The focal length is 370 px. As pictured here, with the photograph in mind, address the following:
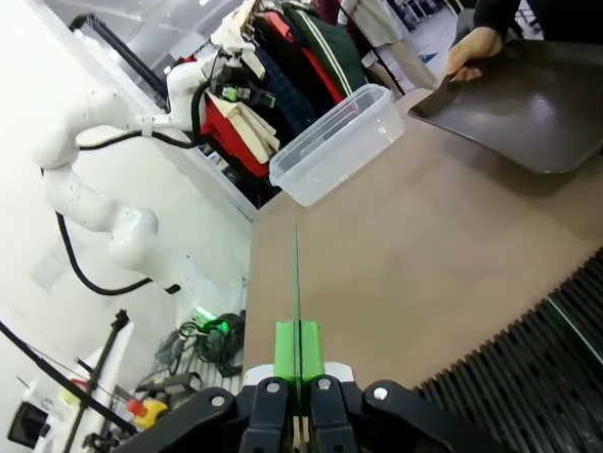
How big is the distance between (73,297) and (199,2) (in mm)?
4380

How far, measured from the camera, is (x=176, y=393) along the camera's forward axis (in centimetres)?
85.5

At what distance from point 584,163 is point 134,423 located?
1.092 metres

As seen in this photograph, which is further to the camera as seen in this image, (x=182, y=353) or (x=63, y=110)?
(x=182, y=353)

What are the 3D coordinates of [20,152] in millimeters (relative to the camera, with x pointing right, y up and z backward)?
(-1659, 459, -1717)

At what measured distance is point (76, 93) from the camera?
1.628m

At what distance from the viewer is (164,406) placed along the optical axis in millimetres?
805

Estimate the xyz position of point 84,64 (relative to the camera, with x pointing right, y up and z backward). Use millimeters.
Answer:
(-1156, 884, -1613)

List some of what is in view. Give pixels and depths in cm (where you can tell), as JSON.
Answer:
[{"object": "rack", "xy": [539, 366], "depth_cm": 23.8}, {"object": "tray", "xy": [539, 103], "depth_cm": 41.1}, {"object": "PCB", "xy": [296, 283]}]

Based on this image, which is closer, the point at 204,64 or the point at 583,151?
the point at 583,151

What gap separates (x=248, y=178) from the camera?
2304 millimetres

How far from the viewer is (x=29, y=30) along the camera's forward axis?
1434 mm

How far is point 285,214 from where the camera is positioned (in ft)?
2.925

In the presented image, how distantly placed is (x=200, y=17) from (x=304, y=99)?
15.393 ft

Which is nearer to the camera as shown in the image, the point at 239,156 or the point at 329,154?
the point at 329,154

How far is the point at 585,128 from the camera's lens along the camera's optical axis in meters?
0.315

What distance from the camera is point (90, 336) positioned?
7.196ft

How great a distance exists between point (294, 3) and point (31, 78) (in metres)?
1.507
